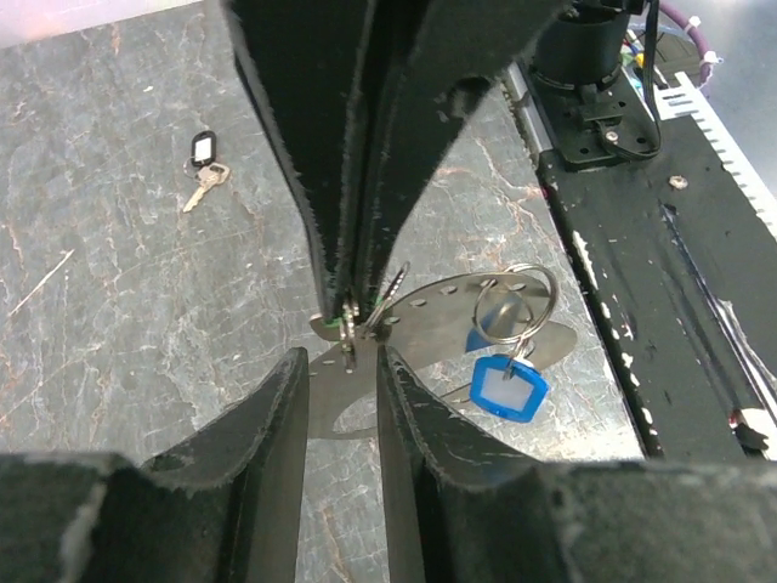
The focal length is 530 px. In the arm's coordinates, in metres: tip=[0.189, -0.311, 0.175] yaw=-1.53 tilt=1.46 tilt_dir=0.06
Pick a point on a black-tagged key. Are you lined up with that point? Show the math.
Black-tagged key: pixel (202, 159)
Where the gripper would land if it went straight down: (410, 488)
Offset right in the image: about -0.155 m
Offset up in the image: about 0.275 m
Image right, in the arm's axes = (cos(yaw), sin(yaw)) = (cos(-1.53), sin(-1.53)) = (0.041, -0.999)
Image up, in the arm's axes = (-sin(yaw), cos(yaw)) = (0.999, 0.041)
Move = offset right * image right + offset up * image up = -0.155 * (0.041, -0.999) + 0.275 * (0.999, 0.041) = (0.268, 0.166) m
Target = tip + move = (0.189, -0.311) + (0.268, 0.166) = (0.457, -0.145) m
Length of the move = sqrt(0.268^2 + 0.166^2) = 0.315 m
Lined up (within 0.02 m)? 0.315 >= 0.02, so no
